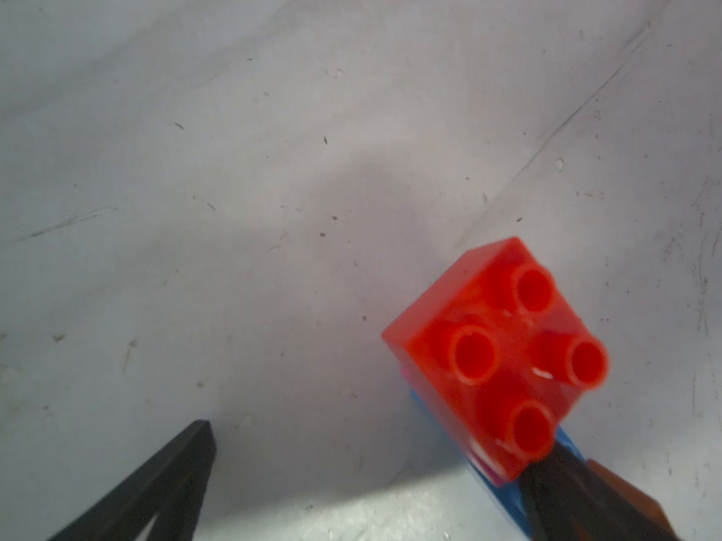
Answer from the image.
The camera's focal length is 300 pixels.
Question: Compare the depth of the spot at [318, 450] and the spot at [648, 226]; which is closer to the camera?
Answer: spot at [318, 450]

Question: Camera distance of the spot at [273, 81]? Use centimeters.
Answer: 11.2

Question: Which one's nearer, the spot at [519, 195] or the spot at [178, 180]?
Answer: spot at [178, 180]

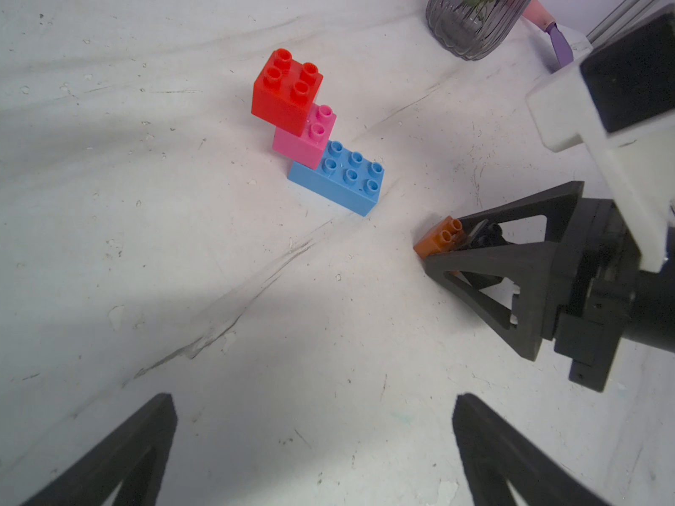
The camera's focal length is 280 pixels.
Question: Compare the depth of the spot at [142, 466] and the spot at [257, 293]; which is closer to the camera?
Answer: spot at [142, 466]

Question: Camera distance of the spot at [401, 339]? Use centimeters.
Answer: 19.0

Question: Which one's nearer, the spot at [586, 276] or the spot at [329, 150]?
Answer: spot at [586, 276]

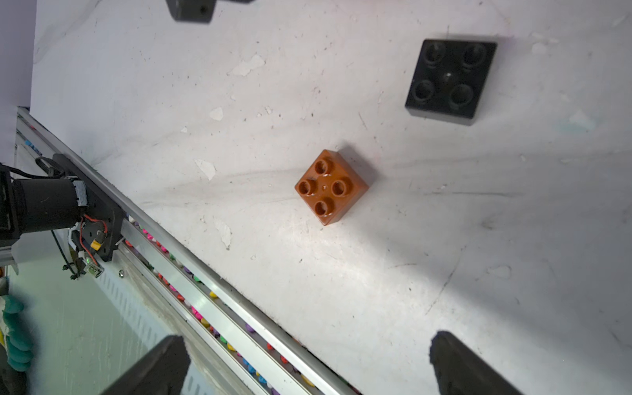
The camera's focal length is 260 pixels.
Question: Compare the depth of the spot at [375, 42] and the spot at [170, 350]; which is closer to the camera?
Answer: spot at [170, 350]

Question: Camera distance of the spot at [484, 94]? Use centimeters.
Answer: 13.8

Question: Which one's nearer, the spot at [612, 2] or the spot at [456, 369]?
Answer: spot at [456, 369]

